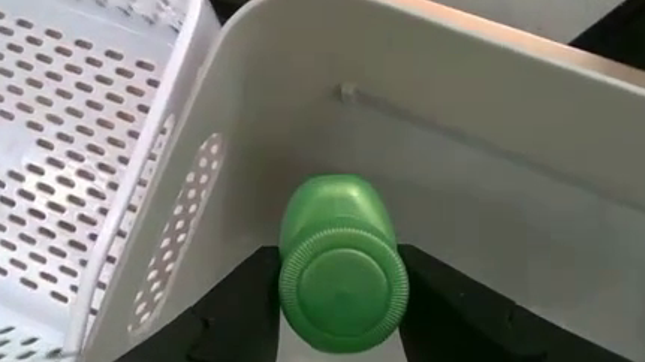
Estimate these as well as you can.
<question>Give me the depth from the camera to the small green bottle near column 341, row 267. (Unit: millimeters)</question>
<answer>88 mm.</answer>
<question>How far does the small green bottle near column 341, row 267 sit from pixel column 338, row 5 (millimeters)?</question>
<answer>61 mm.</answer>
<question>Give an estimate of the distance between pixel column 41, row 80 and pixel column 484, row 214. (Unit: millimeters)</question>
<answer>182 mm.</answer>
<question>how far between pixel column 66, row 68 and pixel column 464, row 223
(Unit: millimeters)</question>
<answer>168 mm.</answer>
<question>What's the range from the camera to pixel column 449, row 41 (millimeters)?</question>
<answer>109 mm.</answer>
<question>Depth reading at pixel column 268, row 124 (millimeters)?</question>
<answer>174 mm.</answer>
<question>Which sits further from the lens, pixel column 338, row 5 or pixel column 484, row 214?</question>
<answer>Pixel column 484, row 214.</answer>
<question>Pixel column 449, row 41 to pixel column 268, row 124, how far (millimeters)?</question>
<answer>81 mm.</answer>
